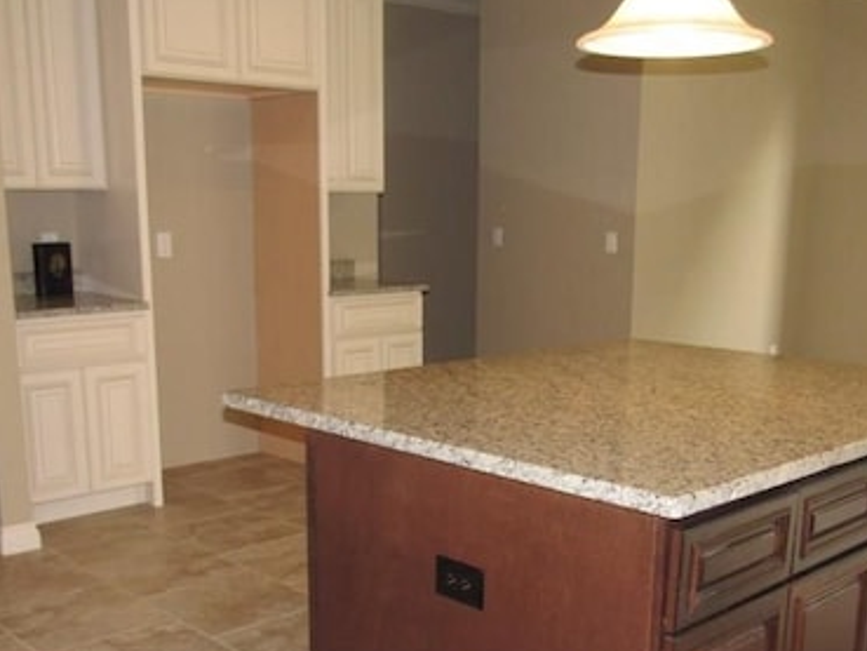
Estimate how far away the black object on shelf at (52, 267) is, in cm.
484.8
